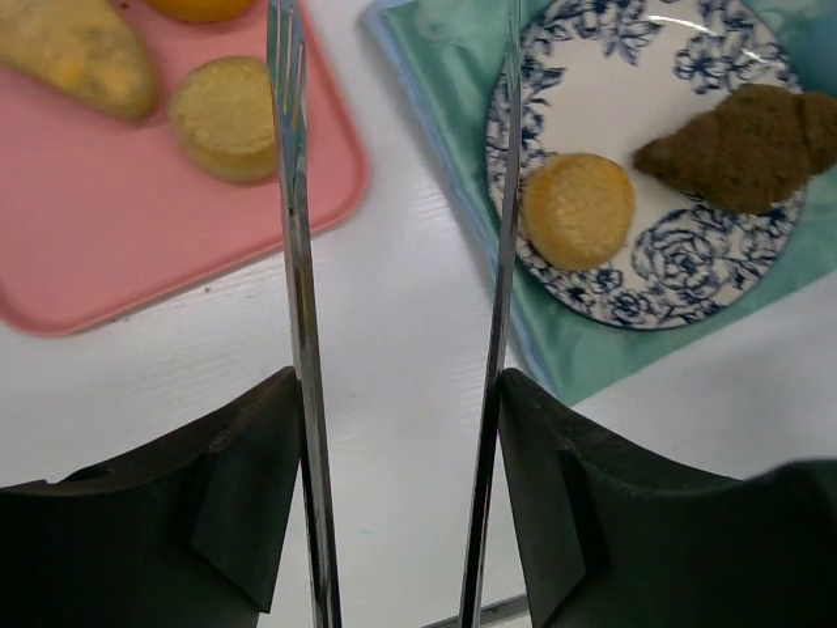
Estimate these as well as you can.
Q: Which side of the blue-flowered plate at pixel (617,71) do I nudge, right or left, so it ends up closer to the middle of the image?
A: Right
Q: To back away from the pink tray at pixel (111,223), should the gripper move toward the right or left side of the image?
A: Right
Q: If a printed copy of the photo were rotated by 180 degrees twice, where would the pink tray at pixel (111,223) be, right or left?
A: Left
